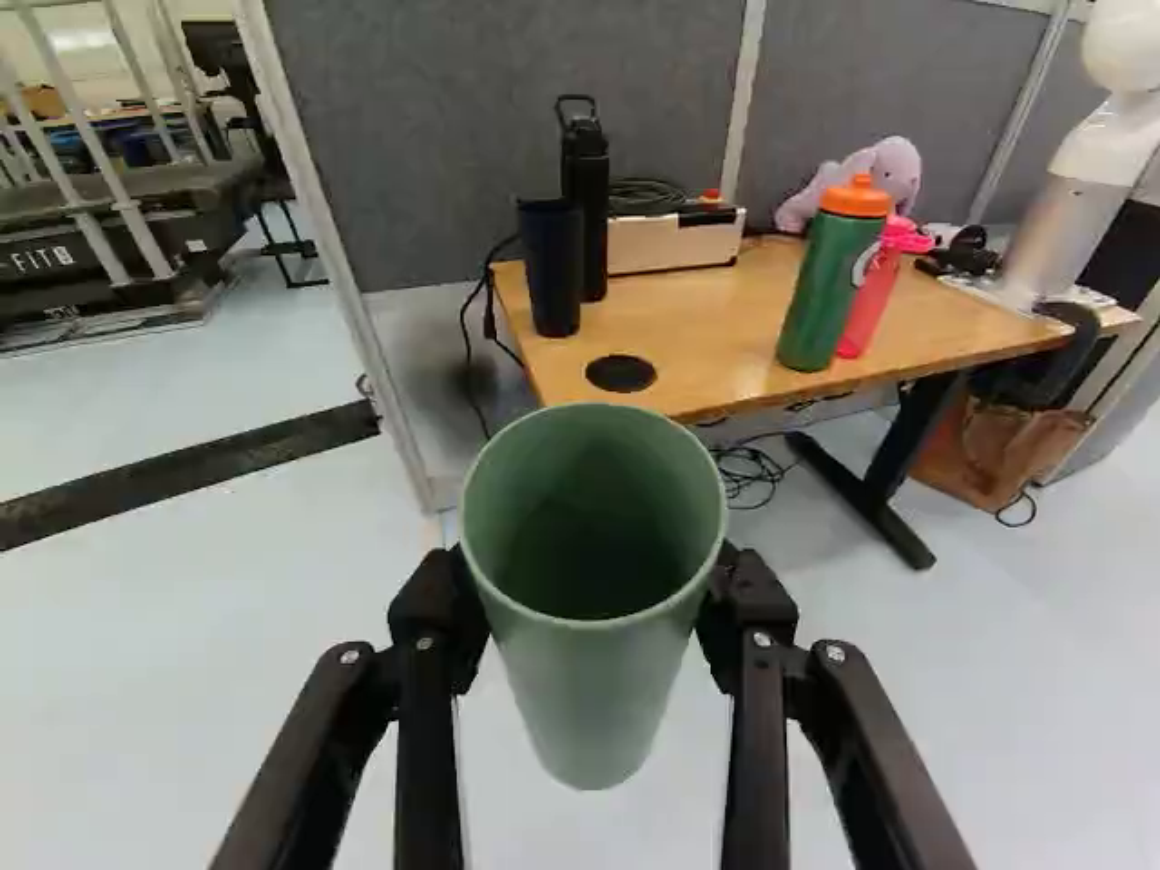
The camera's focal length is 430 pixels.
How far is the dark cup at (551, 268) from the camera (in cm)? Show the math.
Actual span ≈ 7.6 cm
Opposite edges: (526, 268), (582, 268)
Span in the image = 582 - 526 = 56 px
Distance = focal length · actual span / span in the image = 430 · 7.6 / 56 = 58.4 cm
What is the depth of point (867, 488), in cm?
124.8
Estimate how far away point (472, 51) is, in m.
0.728
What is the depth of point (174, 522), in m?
1.269
